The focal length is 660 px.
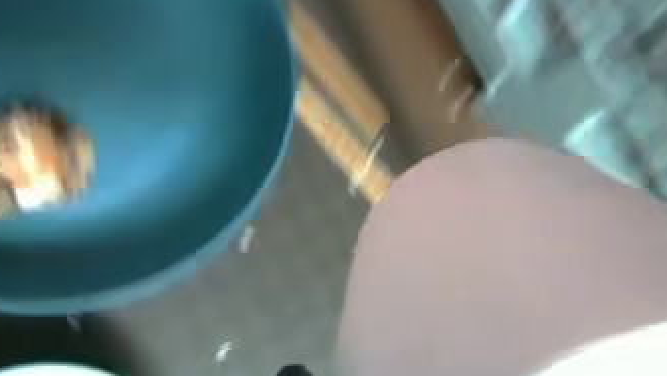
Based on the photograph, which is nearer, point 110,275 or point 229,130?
point 110,275

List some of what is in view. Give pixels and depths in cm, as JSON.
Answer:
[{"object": "dark-blue bowl", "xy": [25, 23], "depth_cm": 29.8}]

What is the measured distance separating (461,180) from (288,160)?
23.7cm

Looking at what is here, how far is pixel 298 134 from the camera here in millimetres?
346

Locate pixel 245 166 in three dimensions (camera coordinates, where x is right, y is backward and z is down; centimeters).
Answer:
(-4.0, -30.0, -1.0)

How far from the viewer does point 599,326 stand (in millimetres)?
60

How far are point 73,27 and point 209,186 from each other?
10.0 centimetres

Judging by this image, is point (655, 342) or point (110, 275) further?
point (110, 275)

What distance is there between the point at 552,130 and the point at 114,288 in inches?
9.25

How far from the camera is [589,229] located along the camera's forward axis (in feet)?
0.262

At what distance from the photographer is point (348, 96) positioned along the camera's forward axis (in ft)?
1.182

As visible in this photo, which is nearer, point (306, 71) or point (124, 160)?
point (124, 160)

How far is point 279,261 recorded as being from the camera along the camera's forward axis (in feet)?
1.095

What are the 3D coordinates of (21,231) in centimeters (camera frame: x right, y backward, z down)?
(-13.6, -28.5, 1.9)

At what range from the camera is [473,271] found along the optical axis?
79 millimetres

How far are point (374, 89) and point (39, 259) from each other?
0.192 metres

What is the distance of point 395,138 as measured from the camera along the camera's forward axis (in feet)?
1.208

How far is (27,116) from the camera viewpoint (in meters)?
0.275
